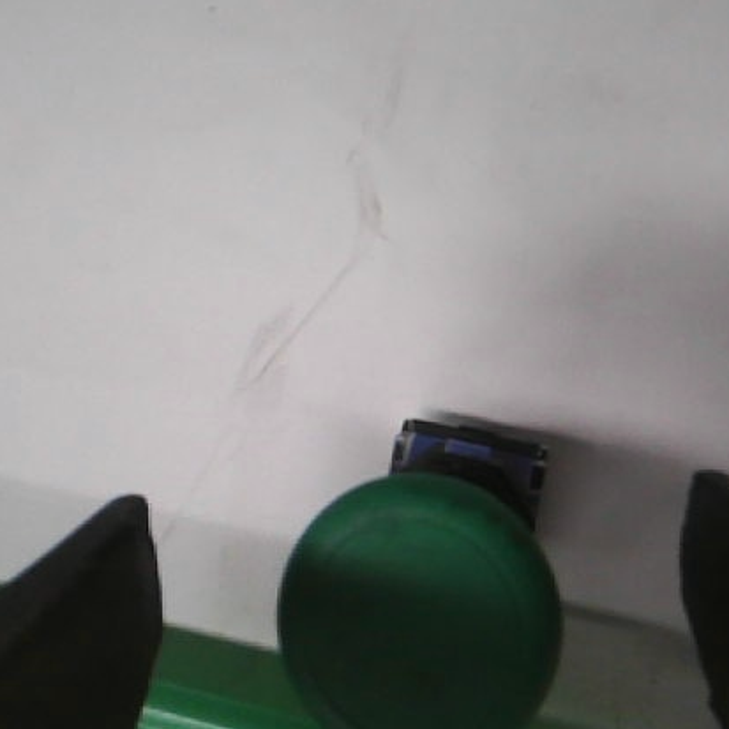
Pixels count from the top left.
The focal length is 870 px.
1. Please report the distance between the fingertips and the green button. Measure in inches.
0.3
